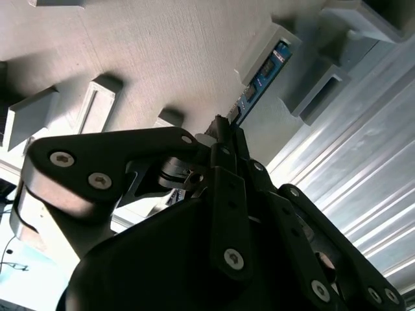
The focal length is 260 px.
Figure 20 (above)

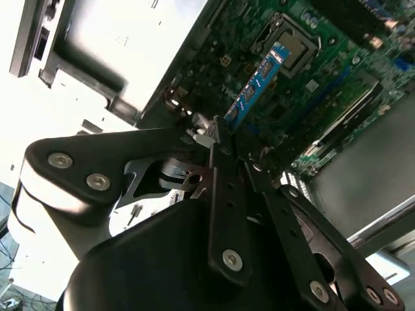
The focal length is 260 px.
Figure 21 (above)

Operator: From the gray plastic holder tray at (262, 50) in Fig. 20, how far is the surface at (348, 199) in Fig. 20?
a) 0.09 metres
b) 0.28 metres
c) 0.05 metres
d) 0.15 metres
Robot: d
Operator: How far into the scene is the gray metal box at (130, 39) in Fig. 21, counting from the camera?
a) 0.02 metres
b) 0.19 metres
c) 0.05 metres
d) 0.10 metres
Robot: b
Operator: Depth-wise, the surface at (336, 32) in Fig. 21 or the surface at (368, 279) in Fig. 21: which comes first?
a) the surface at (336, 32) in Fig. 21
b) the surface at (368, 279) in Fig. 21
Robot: b
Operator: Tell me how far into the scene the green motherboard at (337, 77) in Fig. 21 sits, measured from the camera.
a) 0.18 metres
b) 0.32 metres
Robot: b
